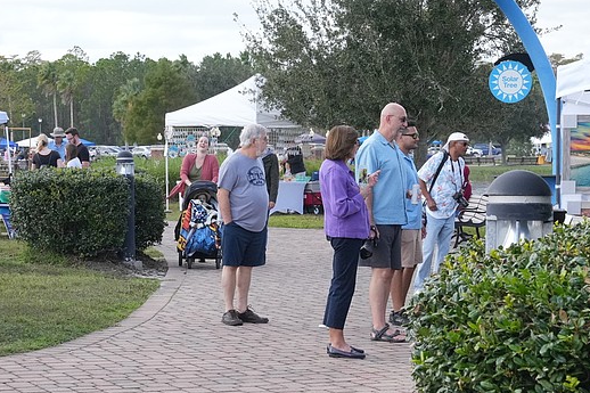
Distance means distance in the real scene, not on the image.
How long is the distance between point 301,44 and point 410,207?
18.0 meters

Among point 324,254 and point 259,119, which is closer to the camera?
point 324,254

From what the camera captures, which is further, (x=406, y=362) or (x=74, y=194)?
(x=74, y=194)

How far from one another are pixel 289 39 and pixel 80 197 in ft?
43.8

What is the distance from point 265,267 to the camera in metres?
16.0

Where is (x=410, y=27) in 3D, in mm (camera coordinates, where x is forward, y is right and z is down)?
(26247, 2578, -3771)

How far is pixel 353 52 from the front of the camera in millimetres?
26797

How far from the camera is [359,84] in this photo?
26.9m

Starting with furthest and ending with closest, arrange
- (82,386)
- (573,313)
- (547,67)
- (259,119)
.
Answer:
(259,119), (547,67), (82,386), (573,313)

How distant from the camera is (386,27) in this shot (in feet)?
86.7

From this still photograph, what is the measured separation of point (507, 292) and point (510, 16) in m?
9.58

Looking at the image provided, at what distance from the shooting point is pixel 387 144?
9.72 m

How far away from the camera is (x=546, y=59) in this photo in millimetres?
13040

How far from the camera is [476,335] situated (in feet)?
11.9

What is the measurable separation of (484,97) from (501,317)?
23.6m

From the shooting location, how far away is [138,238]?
633 inches

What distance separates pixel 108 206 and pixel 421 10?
12948 millimetres

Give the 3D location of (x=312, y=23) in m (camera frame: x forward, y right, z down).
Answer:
(27.79, 0.42, -4.12)

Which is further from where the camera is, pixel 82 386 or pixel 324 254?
pixel 324 254

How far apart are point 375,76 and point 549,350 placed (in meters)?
23.4

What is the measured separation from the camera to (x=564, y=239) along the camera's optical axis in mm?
4739

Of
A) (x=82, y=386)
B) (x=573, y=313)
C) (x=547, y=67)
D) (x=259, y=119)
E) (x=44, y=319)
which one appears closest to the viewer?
(x=573, y=313)

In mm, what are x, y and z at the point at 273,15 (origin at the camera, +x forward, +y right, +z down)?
(28317, -514, -4399)
